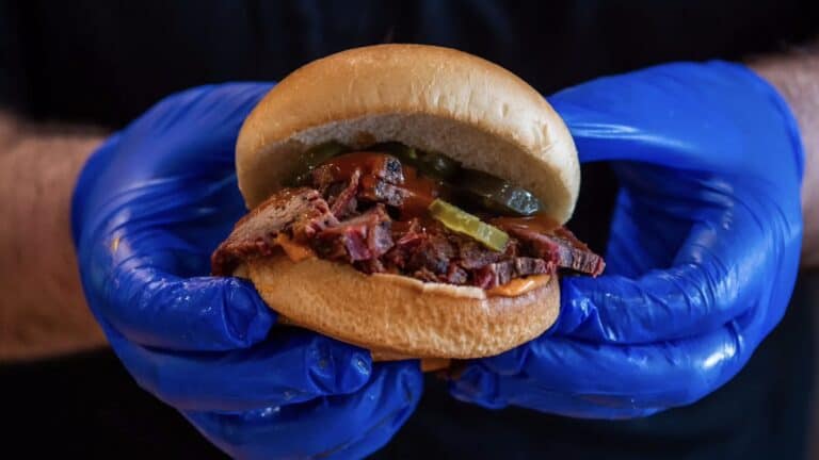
Looking at the picture, what's the actual width of the brisket sandwich at [407, 204]?
Somewhere near 118 mm.

Measure the bottom bun at [402, 309] for me, longest side.
Estimated 95 mm.

Report the depth value at the green pickle slice at [497, 194].
The camera is 377 mm from the green pickle slice at [497, 194].

What does the golden brown bun crust at [412, 118] measure lengthwise?
Looks like 99 mm.

